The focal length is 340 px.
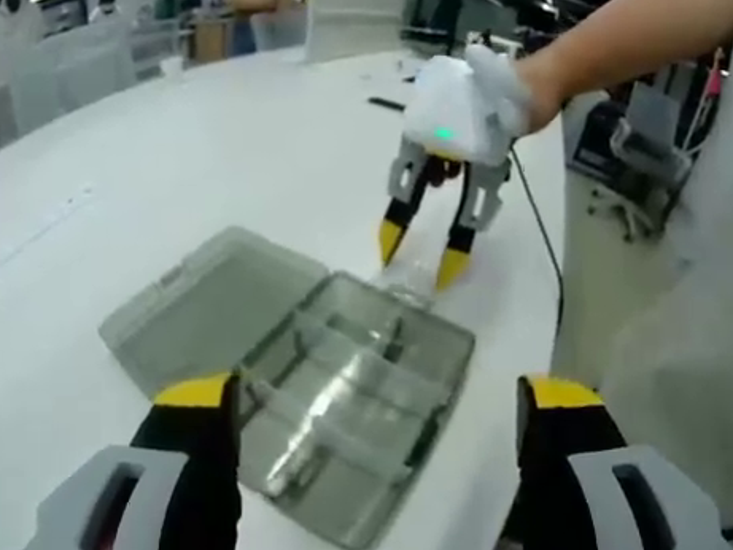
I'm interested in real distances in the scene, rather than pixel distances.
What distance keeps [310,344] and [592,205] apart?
274.7 centimetres

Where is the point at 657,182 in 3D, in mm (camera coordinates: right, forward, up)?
(2470, 1979, 697)

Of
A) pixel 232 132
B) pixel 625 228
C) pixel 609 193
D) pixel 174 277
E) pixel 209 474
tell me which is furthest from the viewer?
pixel 609 193

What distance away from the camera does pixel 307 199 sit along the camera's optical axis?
0.396 m

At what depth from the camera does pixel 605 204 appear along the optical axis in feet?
7.323

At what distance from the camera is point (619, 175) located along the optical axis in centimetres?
225.5

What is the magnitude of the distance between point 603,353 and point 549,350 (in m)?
1.377

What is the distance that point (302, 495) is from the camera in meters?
0.179

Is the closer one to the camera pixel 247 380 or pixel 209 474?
pixel 209 474

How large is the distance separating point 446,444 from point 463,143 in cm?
20.0

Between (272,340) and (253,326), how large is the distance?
0.049m

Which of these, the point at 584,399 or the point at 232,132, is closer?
the point at 584,399

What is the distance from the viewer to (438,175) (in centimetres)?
28.1

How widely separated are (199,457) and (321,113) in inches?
25.87

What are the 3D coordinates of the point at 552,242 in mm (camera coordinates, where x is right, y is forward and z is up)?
(245, 396, 38)

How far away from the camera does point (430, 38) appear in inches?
64.23

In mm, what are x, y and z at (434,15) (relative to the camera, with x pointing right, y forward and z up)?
(431, 1628, 1618)

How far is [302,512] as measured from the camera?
0.560 ft

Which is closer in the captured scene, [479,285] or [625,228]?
[479,285]

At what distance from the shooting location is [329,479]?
190mm

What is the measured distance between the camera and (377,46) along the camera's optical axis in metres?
1.271

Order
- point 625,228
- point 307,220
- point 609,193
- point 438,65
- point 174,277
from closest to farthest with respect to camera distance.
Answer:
point 438,65 → point 174,277 → point 307,220 → point 625,228 → point 609,193

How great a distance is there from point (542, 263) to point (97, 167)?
2.218 ft
